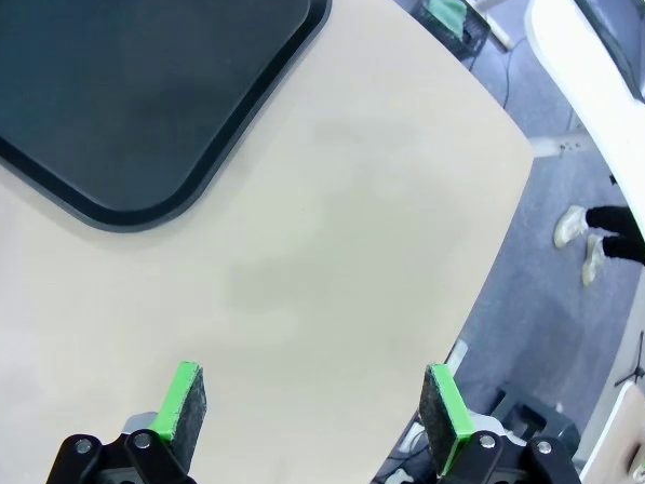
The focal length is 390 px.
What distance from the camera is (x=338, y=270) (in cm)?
29.0

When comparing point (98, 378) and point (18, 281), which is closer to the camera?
point (18, 281)

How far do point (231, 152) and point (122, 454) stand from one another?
213 mm

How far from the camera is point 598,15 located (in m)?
0.431

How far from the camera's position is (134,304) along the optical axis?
236 millimetres

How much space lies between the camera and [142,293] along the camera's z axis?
0.238 metres

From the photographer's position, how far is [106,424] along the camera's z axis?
227 mm

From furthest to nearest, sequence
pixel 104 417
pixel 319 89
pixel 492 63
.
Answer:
1. pixel 492 63
2. pixel 319 89
3. pixel 104 417

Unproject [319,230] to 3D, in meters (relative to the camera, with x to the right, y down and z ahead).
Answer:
(-0.002, -0.008, 0.284)

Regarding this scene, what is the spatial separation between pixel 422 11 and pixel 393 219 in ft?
4.267

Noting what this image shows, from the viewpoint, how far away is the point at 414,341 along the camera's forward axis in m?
0.320

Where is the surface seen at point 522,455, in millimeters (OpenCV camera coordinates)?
(53, 56, 82)

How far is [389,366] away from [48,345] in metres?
0.266

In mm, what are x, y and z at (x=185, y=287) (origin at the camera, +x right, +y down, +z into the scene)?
(-92, 30, 249)

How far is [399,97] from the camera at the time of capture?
1.003 ft

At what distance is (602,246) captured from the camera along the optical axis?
1.758m

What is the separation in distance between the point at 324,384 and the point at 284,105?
21.3 cm

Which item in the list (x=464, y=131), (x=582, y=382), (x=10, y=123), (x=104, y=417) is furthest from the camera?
(x=582, y=382)

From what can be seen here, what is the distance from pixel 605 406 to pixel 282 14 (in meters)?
3.143

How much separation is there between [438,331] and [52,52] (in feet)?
1.255

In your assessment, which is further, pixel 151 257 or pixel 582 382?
pixel 582 382

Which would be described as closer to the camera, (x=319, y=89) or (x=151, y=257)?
(x=151, y=257)

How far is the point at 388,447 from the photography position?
1.038 feet
